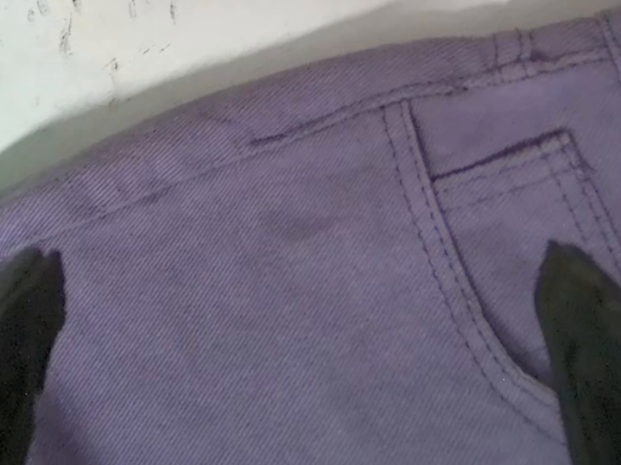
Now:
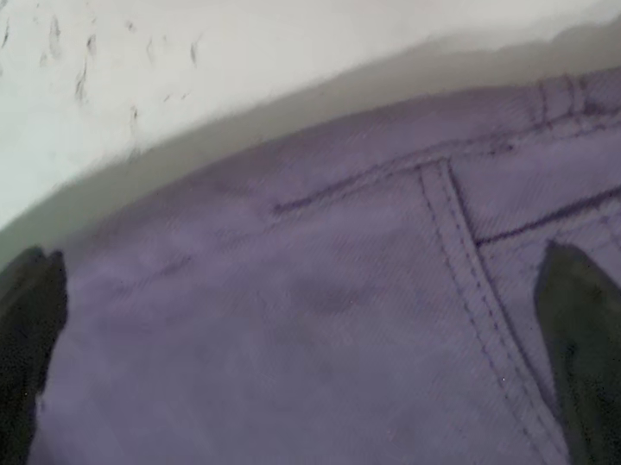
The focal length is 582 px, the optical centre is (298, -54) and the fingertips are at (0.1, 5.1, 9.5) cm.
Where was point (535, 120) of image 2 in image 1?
[487, 65]
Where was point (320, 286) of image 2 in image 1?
[289, 216]
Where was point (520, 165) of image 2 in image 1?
[473, 106]
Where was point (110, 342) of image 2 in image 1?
[90, 266]
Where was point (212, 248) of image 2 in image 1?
[191, 177]
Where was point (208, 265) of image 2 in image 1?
[186, 194]
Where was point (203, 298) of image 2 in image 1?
[180, 225]
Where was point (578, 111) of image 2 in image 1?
[525, 58]
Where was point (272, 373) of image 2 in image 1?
[241, 294]
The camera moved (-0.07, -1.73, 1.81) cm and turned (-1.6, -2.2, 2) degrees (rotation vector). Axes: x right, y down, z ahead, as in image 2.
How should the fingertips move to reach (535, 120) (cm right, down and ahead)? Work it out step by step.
Match in image 1: (487, 65)
Lens distortion: small
Without the rotation = (487, 65) rotated by (1.6, 2.2, -2) degrees = (515, 43)
Shift in y = 43 - 120 = -77 px
Pixels from centre = 43 - (-54) = 97 px
Depth = (focal length · move down - pixels from centre · move ahead) / shift = (582 · (-1.73) - 97 · 1.81) / (-77) = (-1006.86 - 175.57) / (-77) = -1182.43 / (-77) = 15.4 cm
Right of the camera ≈ 6.3 cm
Down from the camera ≈ 4.3 cm
Offset = (right, down, depth) - fingertips = (6.3, 4.3, 15.4) - (0.1, 5.1, 9.5) = (6.2, -0.8, 5.9) cm
Would closing now pinch that exact spot? no
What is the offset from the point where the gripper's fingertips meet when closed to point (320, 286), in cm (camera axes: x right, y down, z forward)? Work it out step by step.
Match in image 1: (289, 216)
Lens distortion: small
Without the rotation = (289, 216) rotated by (1.6, 2.2, -2) degrees = (320, 196)
Shift in y = 196 - 286 = -90 px
Pixels from centre = 196 - (-54) = 250 px
Depth = (focal length · move down - pixels from centre · move ahead) / shift = (582 · (-1.73) - 250 · 1.81) / (-90) = (-1006.86 - 452.5) / (-90) = -1459.36 / (-90) = 16.2 cm
Right of the camera ≈ 0.6 cm
Down from the camera ≈ 8.9 cm
Offset = (right, down, depth) - fingertips = (0.6, 8.9, 16.2) - (0.1, 5.1, 9.5) = (0.5, 3.8, 6.7) cm
Would closing now pinch that exact spot? no
